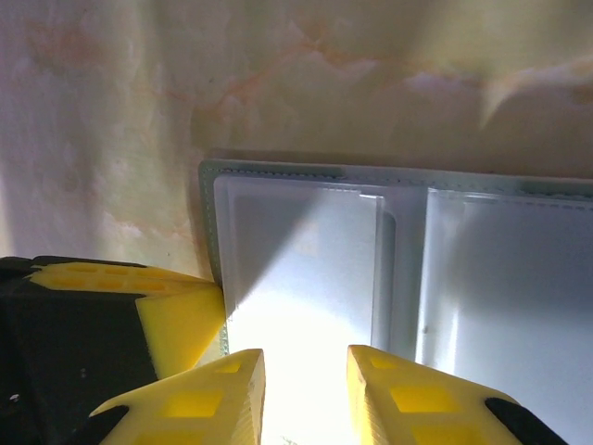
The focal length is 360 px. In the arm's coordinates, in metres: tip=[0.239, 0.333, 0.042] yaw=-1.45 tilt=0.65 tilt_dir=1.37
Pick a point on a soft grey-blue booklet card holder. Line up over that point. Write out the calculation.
Soft grey-blue booklet card holder: at (458, 273)
Where the gripper would land: (345, 329)
Error right in the picture ≈ 0.030 m
Error up in the picture ≈ 0.025 m
Picture right, in the arm's axes = (cos(yaw), sin(yaw)) = (cos(-1.45), sin(-1.45)) = (0.121, -0.993)
Picture up, in the arm's axes = (-sin(yaw), cos(yaw)) = (0.993, 0.121)
Move = error right × picture right + error up × picture up = 0.030 × (0.121, -0.993) + 0.025 × (0.993, 0.121) = (0.028, -0.027) m
Goal = tip + move = (0.239, 0.333) + (0.028, -0.027) = (0.267, 0.306) m
Length of the move = √(0.028² + (-0.027)²) = 0.039 m
Lined up to begin with (within 0.02 m)? 0.039 ≥ 0.02, so no
